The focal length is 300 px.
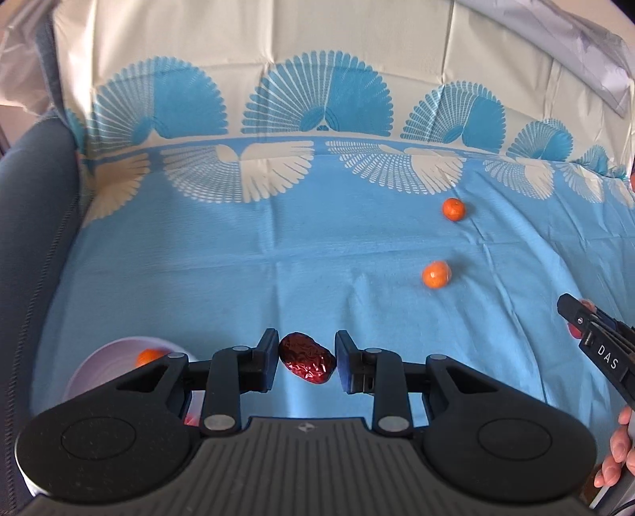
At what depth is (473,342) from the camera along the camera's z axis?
32.2cm

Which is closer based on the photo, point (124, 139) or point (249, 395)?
point (249, 395)

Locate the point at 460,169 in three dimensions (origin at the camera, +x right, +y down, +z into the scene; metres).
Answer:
(0.284, -0.176, 0.524)

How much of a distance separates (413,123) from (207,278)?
18.66 inches

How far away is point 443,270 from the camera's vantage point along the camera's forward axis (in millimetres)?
352

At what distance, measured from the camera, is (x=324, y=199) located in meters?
0.448

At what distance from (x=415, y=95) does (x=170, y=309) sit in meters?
0.547

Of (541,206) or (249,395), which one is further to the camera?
(541,206)

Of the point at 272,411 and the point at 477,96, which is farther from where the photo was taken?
the point at 477,96

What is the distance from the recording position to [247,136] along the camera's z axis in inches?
19.34

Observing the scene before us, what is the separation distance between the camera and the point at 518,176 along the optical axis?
1.762ft

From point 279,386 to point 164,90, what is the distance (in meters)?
0.483

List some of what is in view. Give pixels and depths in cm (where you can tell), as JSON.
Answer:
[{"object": "wrinkled dark-red date", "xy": [306, 363], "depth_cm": 12.9}, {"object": "blue cloth", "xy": [277, 258], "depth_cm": 38.2}, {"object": "white bowl", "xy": [90, 369], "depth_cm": 24.4}, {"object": "orange fruit", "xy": [148, 356]}]

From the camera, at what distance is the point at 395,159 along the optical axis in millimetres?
520

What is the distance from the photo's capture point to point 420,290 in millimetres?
365

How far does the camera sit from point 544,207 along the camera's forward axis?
19.28 inches

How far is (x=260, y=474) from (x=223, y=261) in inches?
13.76

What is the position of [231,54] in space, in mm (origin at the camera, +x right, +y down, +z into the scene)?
(-137, -333, 386)
